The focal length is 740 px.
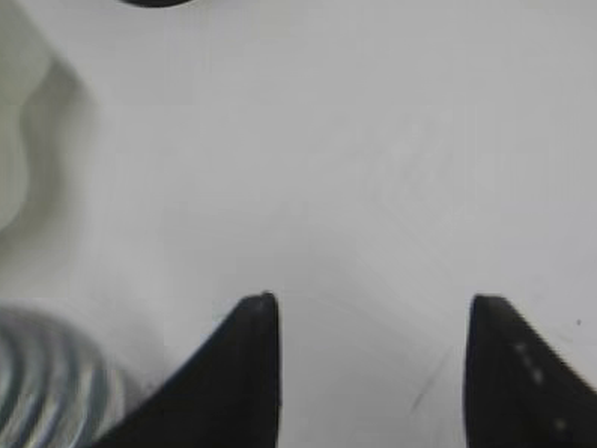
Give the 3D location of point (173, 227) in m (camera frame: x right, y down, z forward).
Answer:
(-0.060, 0.001, 0.364)

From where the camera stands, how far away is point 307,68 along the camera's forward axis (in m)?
0.393

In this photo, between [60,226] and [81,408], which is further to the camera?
[60,226]

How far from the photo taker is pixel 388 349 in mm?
342

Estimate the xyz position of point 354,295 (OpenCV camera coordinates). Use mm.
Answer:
(26, 33, 350)

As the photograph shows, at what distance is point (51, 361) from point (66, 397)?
0.011 m

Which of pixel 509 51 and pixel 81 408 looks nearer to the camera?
pixel 81 408

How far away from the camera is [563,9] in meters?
0.403

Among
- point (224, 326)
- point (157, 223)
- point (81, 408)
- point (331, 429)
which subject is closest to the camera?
point (224, 326)

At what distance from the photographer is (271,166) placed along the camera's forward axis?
0.374 meters

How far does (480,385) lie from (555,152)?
0.957 ft

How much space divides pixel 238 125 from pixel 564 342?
0.191 metres

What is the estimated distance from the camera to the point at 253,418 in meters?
0.100

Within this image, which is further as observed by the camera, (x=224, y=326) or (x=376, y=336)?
(x=376, y=336)

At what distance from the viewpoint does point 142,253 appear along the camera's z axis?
360 mm

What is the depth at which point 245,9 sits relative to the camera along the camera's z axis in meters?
0.407

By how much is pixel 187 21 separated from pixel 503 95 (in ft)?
0.582

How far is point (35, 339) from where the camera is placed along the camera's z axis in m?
0.218

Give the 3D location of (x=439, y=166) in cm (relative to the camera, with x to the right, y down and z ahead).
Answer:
(7.2, -2.9, 37.2)

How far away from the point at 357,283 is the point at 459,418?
2.93 inches

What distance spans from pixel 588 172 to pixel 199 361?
0.318m

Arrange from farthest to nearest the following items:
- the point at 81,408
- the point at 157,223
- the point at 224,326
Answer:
the point at 157,223 → the point at 81,408 → the point at 224,326

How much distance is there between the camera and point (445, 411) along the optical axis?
0.332 meters
